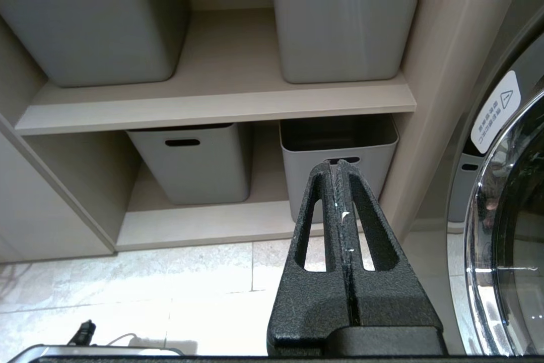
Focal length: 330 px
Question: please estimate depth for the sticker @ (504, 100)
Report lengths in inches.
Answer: It's 13.3 inches away.

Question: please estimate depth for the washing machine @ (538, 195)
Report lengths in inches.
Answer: It's 14.4 inches away.

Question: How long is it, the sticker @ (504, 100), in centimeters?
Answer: Roughly 8.1 centimeters at its longest.

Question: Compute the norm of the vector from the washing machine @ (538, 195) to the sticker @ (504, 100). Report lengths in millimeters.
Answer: Close to 119 millimeters.

